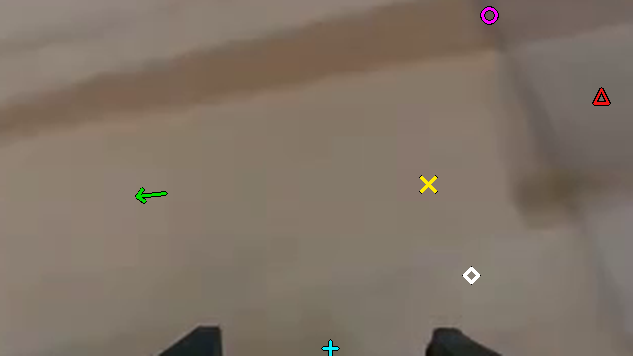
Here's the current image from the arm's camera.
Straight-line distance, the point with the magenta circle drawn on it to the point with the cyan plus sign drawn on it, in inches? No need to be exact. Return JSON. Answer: {"result_in": 3}
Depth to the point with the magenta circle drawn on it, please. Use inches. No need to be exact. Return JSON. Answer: {"result_in": 6}
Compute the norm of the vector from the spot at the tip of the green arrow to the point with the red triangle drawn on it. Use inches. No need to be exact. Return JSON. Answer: {"result_in": 4}
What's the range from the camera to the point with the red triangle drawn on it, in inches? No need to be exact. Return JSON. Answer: {"result_in": 7}
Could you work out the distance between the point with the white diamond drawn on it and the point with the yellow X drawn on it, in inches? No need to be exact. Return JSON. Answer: {"result_in": 1}
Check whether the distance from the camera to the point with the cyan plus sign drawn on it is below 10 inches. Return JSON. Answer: {"result": true}
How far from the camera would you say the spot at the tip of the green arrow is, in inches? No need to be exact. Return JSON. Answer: {"result_in": 5}
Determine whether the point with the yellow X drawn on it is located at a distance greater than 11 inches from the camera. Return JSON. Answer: {"result": false}
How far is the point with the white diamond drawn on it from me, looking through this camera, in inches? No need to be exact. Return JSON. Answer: {"result_in": 6}
